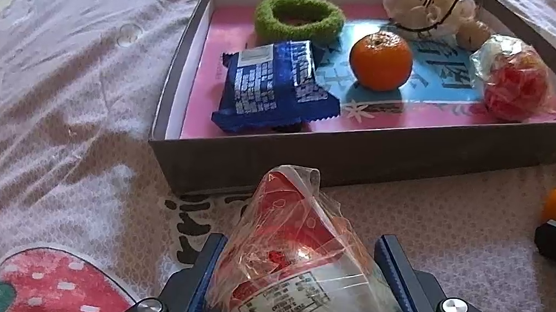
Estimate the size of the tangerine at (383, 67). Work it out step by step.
Real size: about 3.8 cm
Opposite edges: (372, 33), (391, 91)
Size in the image = sqrt((391 - 372)^2 + (91 - 33)^2) = 61 px
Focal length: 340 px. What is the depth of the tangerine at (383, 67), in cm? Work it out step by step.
Distance from the camera = focal length * real size / size in the image = 340 * 3.8 / 61 = 21.2 cm
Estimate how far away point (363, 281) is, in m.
0.071
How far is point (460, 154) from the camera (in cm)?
16.1
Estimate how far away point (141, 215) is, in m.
0.149
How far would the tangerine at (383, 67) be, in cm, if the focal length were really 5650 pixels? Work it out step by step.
Distance from the camera = focal length * real size / size in the image = 5650 * 3.8 / 61 = 352.0 cm
